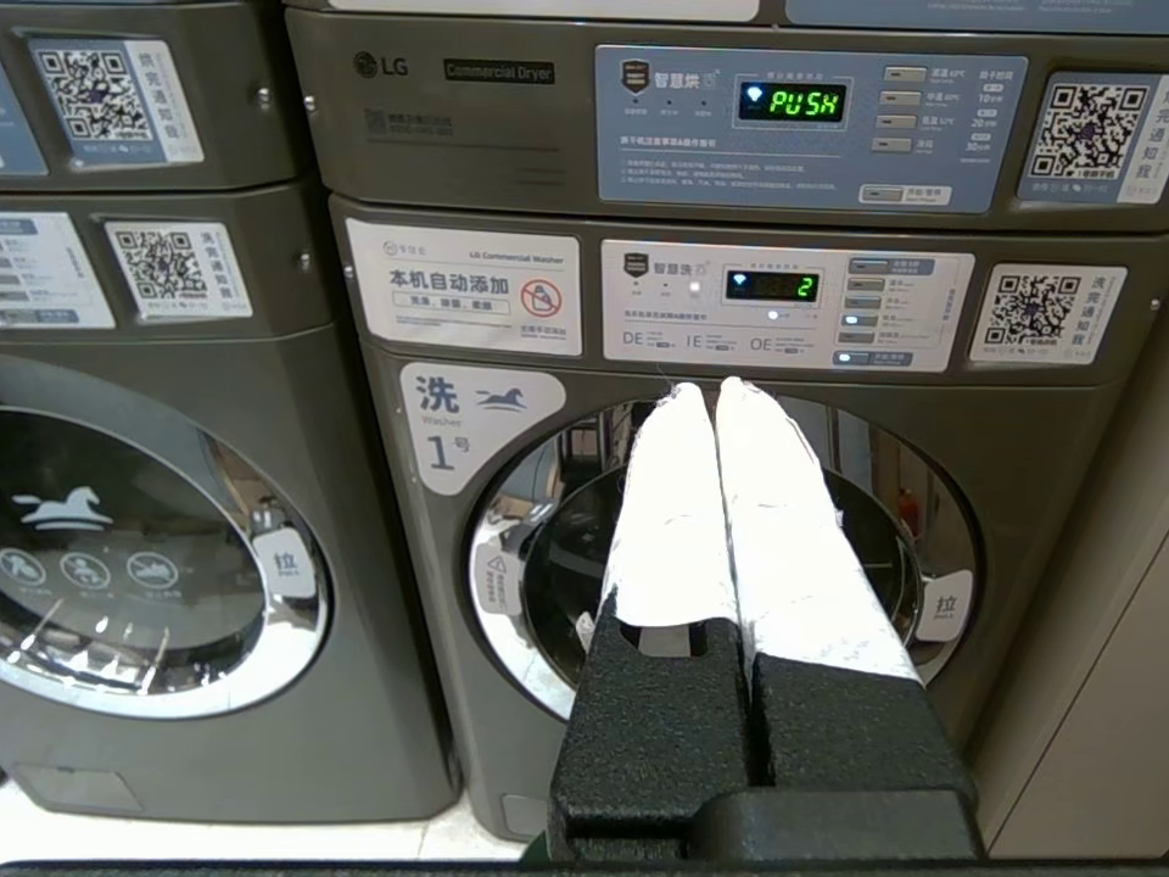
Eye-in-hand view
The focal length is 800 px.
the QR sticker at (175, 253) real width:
10 cm
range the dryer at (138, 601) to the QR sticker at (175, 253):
48 cm
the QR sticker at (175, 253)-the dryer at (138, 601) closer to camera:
the QR sticker
